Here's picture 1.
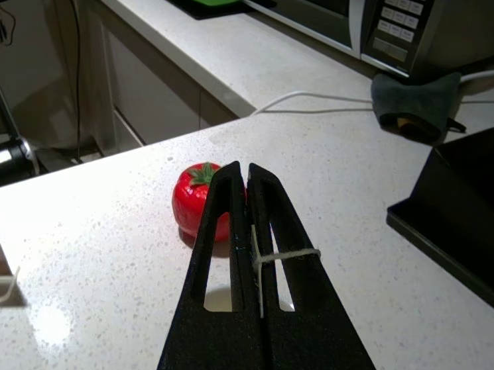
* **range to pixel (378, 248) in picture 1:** 45.6 centimetres
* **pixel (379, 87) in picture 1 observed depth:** 68.2 centimetres
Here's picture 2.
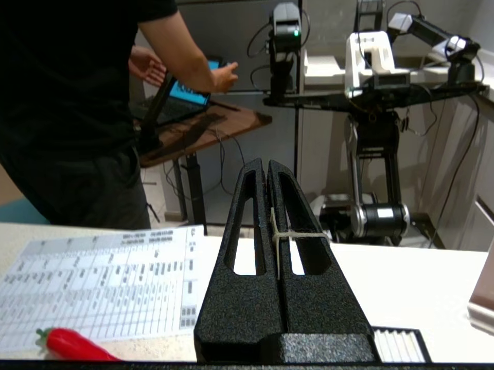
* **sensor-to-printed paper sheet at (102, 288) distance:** 45.7 centimetres
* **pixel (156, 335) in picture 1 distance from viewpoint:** 35.6 centimetres
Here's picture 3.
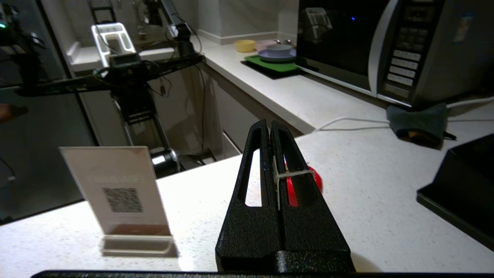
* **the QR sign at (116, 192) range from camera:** 31.6 centimetres
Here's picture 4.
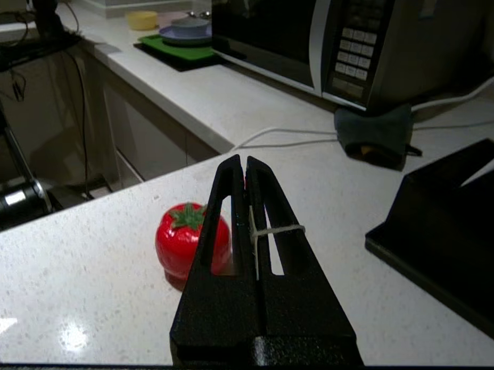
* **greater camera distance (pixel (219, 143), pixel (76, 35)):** Pixel (76, 35)
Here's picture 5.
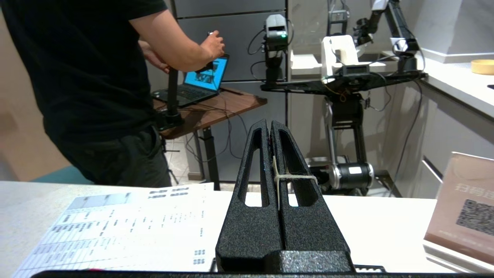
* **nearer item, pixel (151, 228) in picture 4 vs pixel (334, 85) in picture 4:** Pixel (151, 228) in picture 4
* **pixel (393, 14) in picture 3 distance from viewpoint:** 58.1 centimetres
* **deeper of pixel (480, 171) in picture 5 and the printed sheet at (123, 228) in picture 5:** The printed sheet at (123, 228) in picture 5
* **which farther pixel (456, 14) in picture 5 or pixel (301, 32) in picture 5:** Pixel (301, 32) in picture 5
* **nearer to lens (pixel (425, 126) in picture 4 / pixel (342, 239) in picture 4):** Pixel (342, 239) in picture 4
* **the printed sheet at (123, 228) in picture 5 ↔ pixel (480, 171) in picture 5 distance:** 53.8 centimetres
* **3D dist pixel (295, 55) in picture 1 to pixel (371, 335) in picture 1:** 58.5 centimetres
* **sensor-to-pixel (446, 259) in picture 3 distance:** 31.7 centimetres
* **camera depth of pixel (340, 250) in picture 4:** 40.2 centimetres
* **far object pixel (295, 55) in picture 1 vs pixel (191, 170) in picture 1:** Pixel (295, 55) in picture 1
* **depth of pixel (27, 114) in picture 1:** 164.4 centimetres
